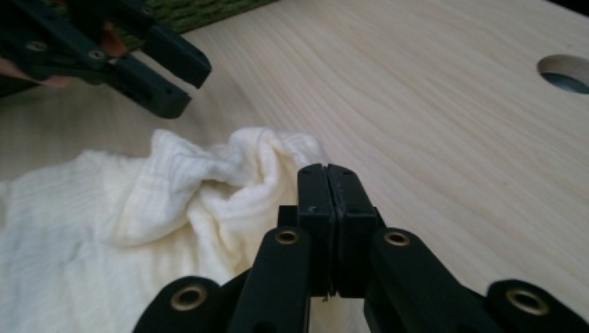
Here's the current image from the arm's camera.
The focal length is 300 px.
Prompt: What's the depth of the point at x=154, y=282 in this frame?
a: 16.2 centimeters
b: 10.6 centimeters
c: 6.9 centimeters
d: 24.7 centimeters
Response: a

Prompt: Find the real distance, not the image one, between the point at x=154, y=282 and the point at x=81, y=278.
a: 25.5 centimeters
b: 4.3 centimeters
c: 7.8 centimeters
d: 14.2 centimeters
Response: b

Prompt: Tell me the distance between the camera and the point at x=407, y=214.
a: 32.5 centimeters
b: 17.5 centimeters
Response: b

